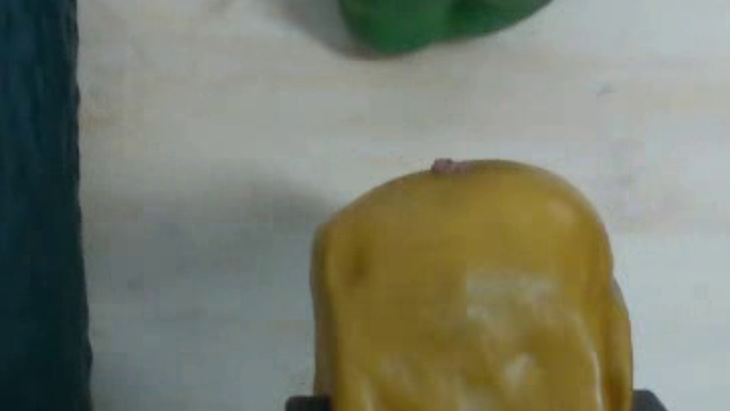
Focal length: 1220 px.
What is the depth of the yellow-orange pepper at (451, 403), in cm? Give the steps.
Real size ≈ 4.5 cm
Endpoints: (333, 405), (632, 402)
Size in the image = √((632 - 333)² + (405 - 402)²) = 299 px
Distance = focal length × real size / size in the image = 1220 × 4.5 / 299 = 18.4 cm
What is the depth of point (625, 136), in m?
0.323
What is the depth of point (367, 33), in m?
0.308
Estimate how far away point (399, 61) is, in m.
0.322
